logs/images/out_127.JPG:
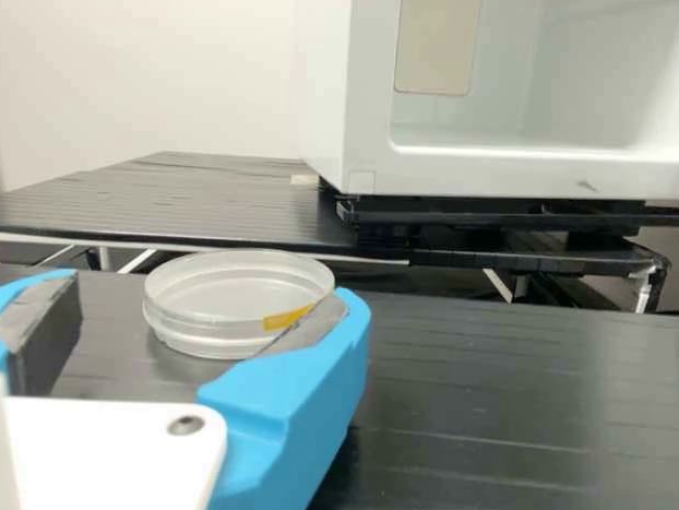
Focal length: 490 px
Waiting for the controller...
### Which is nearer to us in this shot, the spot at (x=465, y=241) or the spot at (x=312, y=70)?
the spot at (x=465, y=241)

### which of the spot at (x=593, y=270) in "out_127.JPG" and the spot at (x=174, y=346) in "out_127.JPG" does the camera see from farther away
the spot at (x=593, y=270) in "out_127.JPG"

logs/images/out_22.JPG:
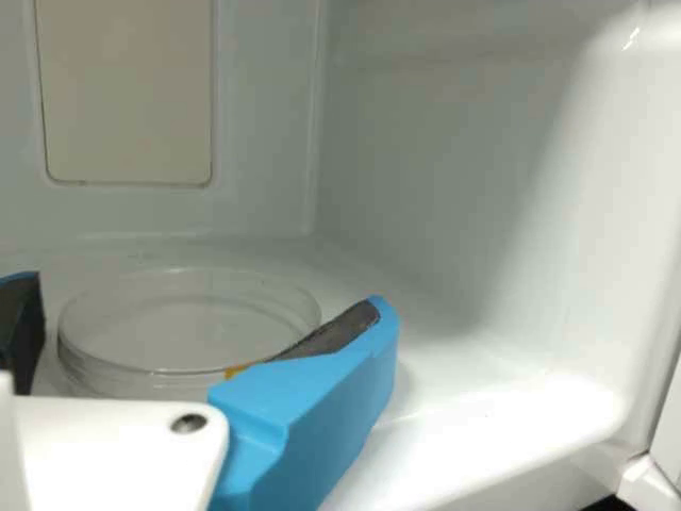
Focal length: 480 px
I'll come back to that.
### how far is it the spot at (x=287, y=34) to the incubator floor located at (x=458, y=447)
275 mm

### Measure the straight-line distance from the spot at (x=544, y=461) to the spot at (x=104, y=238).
284 mm

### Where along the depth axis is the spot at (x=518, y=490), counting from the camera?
152 mm

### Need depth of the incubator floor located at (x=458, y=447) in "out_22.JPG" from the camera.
156 mm

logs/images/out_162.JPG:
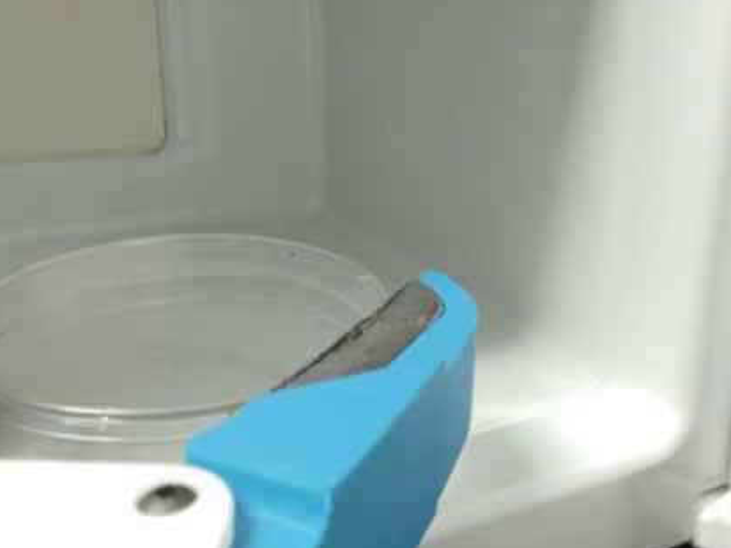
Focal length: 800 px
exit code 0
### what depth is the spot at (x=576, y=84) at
246 mm

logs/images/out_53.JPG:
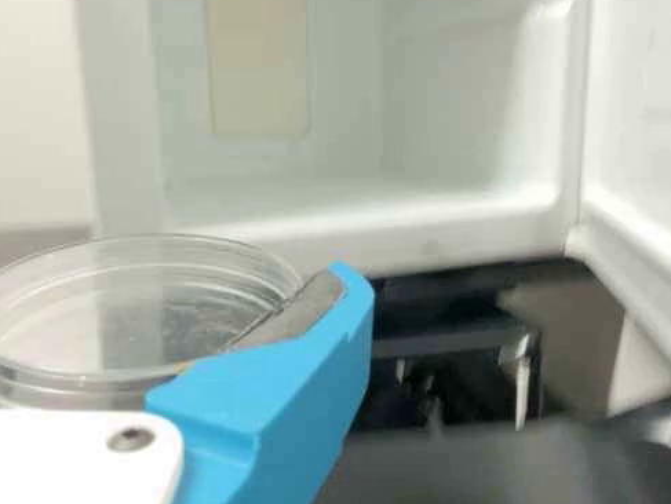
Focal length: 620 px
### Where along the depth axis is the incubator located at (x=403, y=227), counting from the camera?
380 mm

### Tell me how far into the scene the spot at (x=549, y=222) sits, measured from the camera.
426 mm

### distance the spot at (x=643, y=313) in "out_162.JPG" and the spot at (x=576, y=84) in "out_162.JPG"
75 mm

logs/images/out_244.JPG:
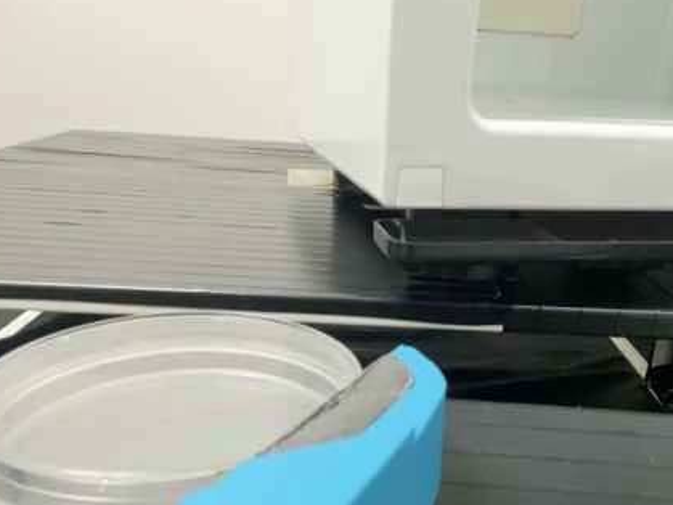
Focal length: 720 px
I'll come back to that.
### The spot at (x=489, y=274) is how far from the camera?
331 mm

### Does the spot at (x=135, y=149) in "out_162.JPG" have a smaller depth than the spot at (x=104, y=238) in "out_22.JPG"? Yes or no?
no

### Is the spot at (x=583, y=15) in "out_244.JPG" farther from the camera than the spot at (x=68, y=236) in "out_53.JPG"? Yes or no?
no

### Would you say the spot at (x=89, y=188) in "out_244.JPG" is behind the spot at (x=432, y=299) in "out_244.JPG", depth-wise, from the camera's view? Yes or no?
yes

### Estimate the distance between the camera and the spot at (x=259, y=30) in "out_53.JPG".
577 mm

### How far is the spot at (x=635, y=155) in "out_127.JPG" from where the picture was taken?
399 mm

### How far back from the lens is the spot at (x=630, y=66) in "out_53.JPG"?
345 mm

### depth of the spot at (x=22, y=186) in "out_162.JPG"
385 mm

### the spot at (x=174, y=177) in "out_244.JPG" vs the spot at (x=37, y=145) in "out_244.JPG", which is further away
the spot at (x=37, y=145) in "out_244.JPG"

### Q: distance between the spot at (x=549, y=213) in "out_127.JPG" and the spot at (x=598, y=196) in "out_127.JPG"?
47 mm

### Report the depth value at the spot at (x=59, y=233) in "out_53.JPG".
832 mm

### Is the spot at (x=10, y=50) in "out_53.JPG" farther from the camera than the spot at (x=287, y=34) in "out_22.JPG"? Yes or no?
yes

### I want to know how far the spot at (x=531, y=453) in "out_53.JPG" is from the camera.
259 mm

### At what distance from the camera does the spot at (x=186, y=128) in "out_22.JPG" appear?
315 mm

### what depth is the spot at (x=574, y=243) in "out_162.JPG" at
259 mm

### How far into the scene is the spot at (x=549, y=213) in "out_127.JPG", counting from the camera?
382 mm

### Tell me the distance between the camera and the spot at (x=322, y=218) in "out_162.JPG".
427 mm

